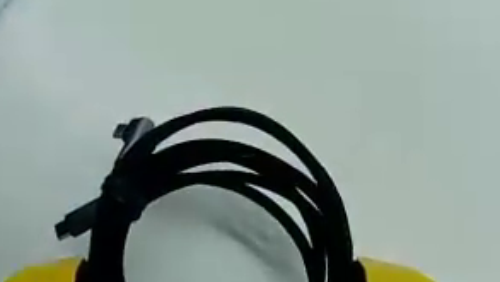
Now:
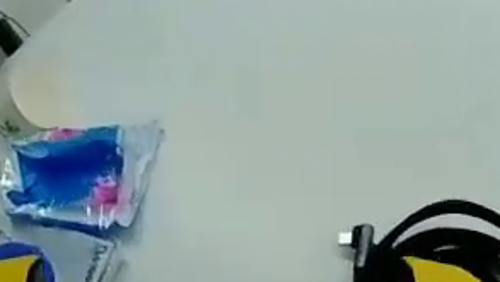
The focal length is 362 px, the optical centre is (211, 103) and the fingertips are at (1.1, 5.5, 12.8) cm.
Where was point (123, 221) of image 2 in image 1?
out of view
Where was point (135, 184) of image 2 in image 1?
out of view
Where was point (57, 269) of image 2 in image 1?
out of view
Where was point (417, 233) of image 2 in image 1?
[184, 145]
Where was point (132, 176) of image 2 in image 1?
out of view
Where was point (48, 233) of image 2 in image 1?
out of view
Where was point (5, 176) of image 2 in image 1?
out of view
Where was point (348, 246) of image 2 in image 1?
[123, 140]
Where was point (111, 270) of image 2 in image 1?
out of view
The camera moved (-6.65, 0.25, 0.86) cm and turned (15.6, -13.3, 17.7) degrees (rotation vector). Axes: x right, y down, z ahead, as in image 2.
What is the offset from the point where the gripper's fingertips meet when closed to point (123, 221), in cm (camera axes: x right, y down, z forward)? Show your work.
In image 1: out of view, so can't triangulate
Depth ≈ 22.5 cm
Right of the camera ≈ -5.8 cm
Down from the camera ≈ 7.8 cm
Offset = (right, down, depth) − fingertips = (-5.8, 7.8, 22.5) − (1.1, 5.5, 12.8) = (-6.9, 2.3, 9.7) cm
Between the fingers? no
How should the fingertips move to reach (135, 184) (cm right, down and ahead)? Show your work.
In image 1: out of view, so can't triangulate
Depth ≈ 24.8 cm
Right of the camera ≈ -5.4 cm
Down from the camera ≈ 5.7 cm
Offset = (right, down, depth) − fingertips = (-5.4, 5.7, 24.8) − (1.1, 5.5, 12.8) = (-6.5, 0.2, 12.0) cm
Between the fingers? no
